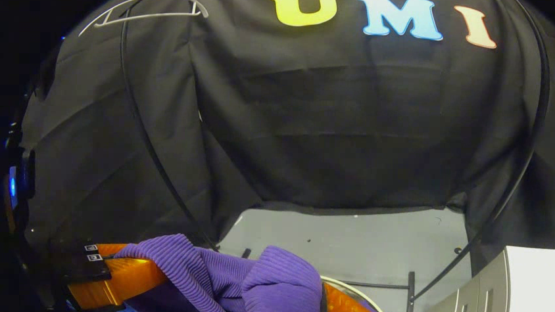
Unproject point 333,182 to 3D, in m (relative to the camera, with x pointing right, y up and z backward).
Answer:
(0.308, -0.165, -1.125)

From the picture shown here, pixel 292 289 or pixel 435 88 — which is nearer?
pixel 292 289

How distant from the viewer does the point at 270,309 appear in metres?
0.095

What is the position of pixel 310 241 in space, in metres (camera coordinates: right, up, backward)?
(0.166, -0.507, -1.019)

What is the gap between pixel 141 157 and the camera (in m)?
0.885

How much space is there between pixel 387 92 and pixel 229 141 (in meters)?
0.837

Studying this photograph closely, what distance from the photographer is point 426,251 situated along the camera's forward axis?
78.1 centimetres

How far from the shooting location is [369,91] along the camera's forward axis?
32.09 inches

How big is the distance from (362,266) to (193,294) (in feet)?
3.106

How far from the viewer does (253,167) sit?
1209mm

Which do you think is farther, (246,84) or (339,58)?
(246,84)

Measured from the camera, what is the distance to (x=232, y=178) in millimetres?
1237

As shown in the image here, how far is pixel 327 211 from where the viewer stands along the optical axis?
1214mm

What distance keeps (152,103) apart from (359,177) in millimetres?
1164

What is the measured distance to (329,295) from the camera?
111 mm

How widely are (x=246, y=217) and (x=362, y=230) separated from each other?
27.80 inches

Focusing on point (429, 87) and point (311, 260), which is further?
point (311, 260)

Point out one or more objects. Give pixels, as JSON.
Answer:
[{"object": "white plastic hangers", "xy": [156, 4]}]
